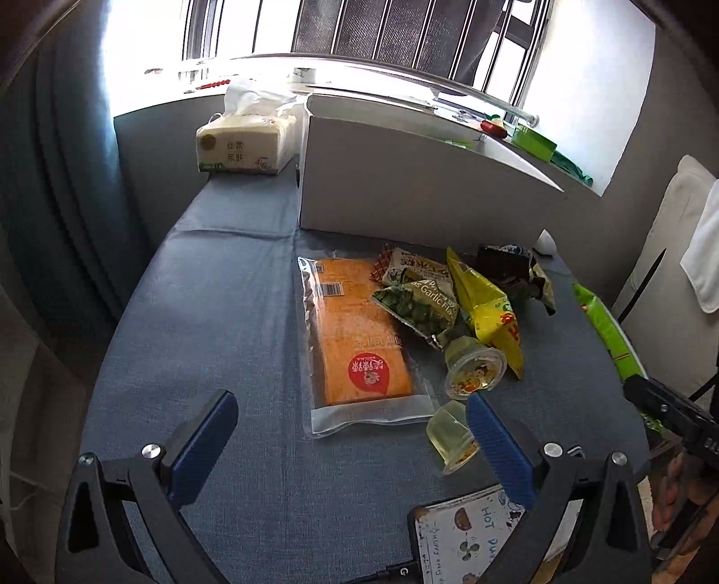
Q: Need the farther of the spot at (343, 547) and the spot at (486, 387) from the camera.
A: spot at (486, 387)
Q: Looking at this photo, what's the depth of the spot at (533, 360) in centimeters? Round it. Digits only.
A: 22
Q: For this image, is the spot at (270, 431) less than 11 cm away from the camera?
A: Nope
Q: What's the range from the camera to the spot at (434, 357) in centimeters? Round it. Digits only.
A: 20
